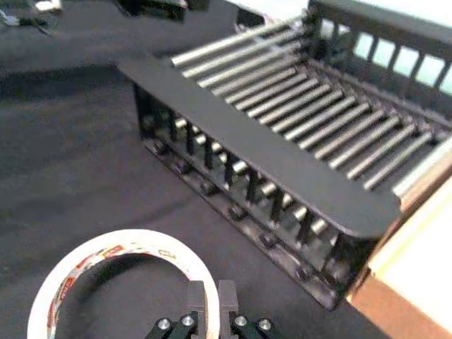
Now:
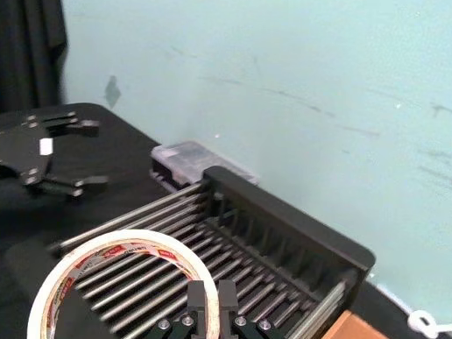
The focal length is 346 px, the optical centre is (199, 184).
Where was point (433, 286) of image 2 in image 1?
out of view
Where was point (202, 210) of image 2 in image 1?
[306, 50]
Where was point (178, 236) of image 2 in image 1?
[280, 79]
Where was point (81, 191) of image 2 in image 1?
[185, 4]
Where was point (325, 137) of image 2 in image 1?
out of view
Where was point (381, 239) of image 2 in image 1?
out of view
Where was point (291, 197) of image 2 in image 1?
hidden
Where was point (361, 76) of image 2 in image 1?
out of view
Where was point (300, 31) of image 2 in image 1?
out of view
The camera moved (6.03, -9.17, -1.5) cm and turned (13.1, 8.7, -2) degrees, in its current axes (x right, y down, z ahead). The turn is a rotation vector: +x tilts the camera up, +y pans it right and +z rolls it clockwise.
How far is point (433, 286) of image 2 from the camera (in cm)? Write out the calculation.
Same point in image 1: out of view, so can't triangulate
Depth by eye ≈ 36.9 cm
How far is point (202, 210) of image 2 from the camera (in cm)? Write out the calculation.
Same point in image 1: (306, 50)
Lens distortion: small
Without the rotation = (306, 50) rotated by (-13.1, -8.7, 2) degrees = (249, 140)
Parallax in y = 140 - 210 = -70 px
Pixels from centre = 140 - 184 = -44 px
Depth = (focal length × move down - pixels from centre × move ahead) / parallax = (346 × (-9.17) - (-44) × (-1.5)) / (-70) = (-3172.82 - 66) / (-70) = -3238.82 / (-70) = 46.3 cm
